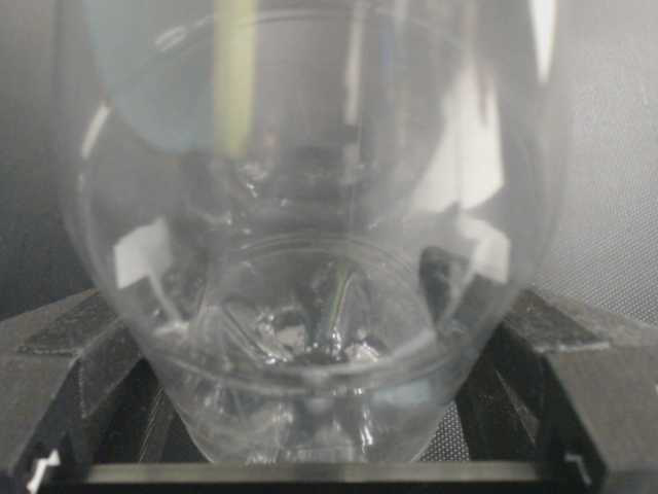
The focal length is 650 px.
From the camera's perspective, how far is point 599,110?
27.3 cm

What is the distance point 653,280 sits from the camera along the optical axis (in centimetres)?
23.3

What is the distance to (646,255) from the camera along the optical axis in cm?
23.9

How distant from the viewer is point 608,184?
256 mm

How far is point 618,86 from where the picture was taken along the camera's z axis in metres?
0.28

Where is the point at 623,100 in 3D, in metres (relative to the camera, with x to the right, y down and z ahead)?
(0.129, -0.060, 0.275)

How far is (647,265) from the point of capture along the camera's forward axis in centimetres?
23.7

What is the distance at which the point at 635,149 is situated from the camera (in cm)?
26.3

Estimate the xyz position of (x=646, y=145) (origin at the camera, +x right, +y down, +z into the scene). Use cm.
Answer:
(13.3, -3.9, 26.3)

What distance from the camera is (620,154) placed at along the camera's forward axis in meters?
0.26

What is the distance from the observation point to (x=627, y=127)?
0.880 ft
